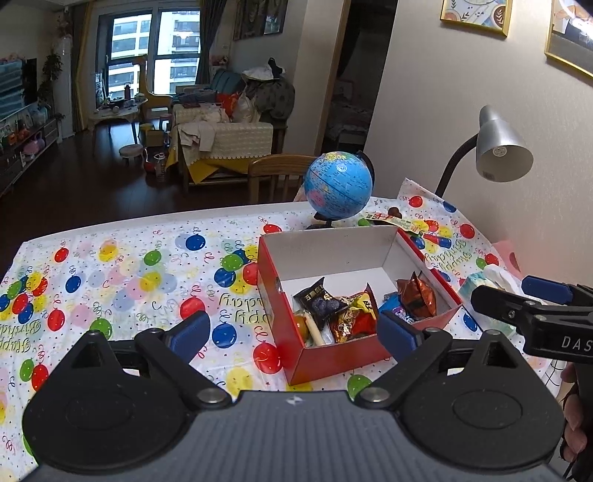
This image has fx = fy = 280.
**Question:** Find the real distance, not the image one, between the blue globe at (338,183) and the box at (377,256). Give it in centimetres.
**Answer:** Around 17.9 cm.

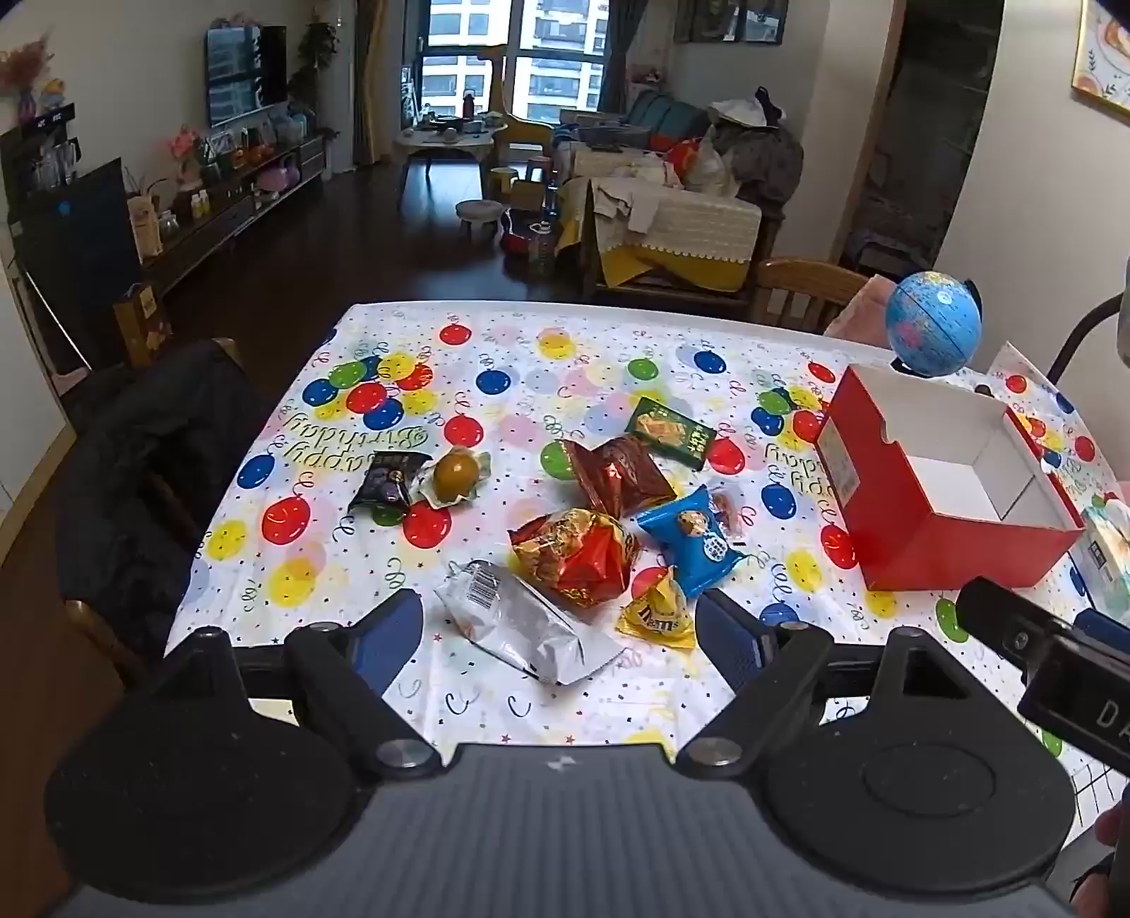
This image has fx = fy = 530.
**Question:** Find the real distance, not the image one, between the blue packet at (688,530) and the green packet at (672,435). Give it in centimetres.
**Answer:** Around 13.4 cm.

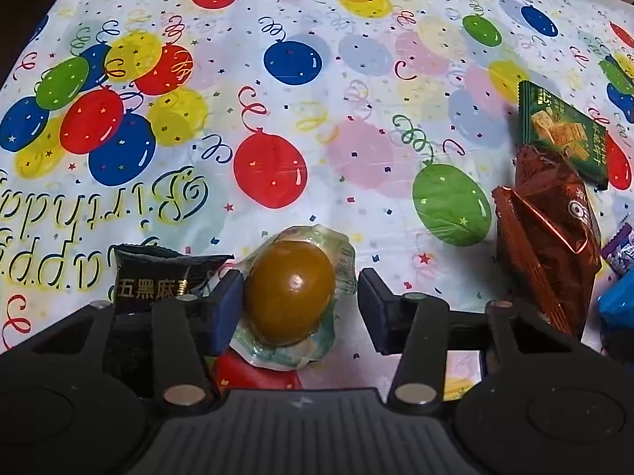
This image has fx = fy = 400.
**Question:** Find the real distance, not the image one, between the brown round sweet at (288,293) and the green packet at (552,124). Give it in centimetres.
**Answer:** Around 20.4 cm.

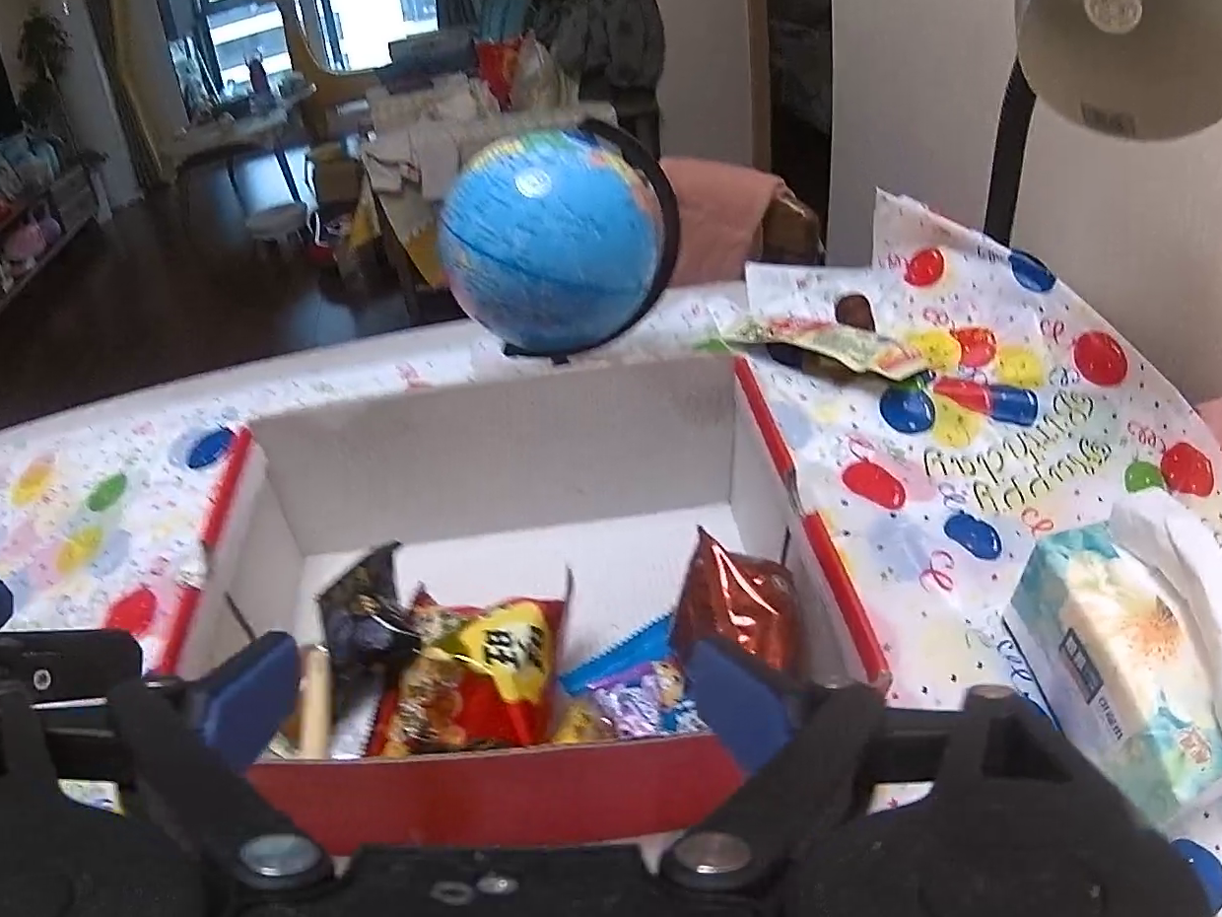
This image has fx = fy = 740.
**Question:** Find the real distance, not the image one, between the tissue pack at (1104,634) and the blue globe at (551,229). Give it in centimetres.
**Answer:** Around 35.1 cm.

